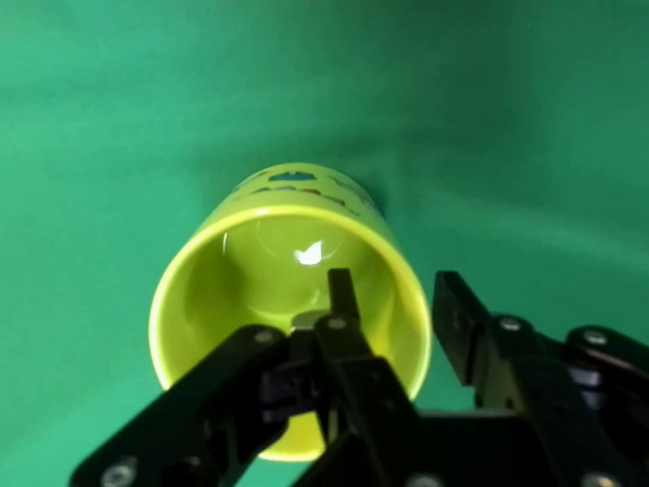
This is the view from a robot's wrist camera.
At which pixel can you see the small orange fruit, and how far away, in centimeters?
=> This image doesn't seem to have a small orange fruit in it.
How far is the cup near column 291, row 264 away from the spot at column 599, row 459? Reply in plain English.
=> As the crow flies, the cup near column 291, row 264 to the spot at column 599, row 459 is 17.4cm.
